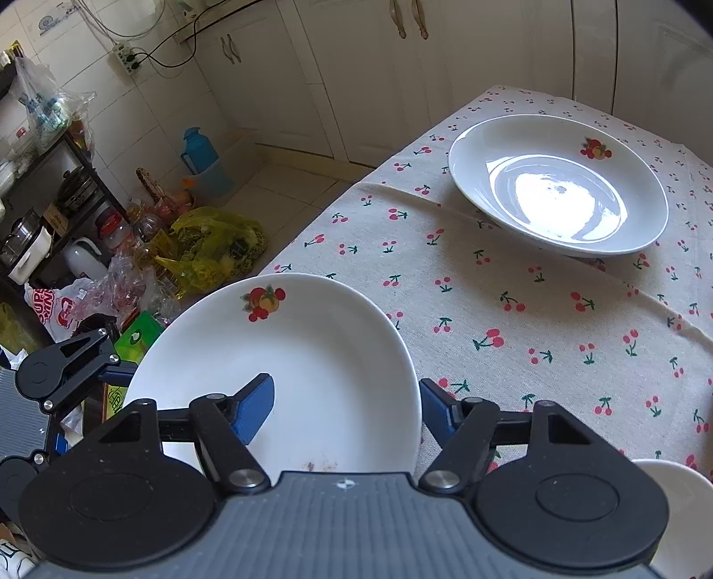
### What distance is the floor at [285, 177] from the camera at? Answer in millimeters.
Looks like 1394mm.

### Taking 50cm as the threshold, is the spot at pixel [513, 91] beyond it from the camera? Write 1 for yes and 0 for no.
0

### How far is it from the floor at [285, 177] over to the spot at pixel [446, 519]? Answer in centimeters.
That's roughly 150.7cm.

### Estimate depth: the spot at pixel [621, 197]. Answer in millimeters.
190mm, roughly.

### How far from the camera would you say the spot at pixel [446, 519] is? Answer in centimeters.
4.5cm or so.

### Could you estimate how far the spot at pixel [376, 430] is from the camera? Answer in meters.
I'd estimate 0.144m.

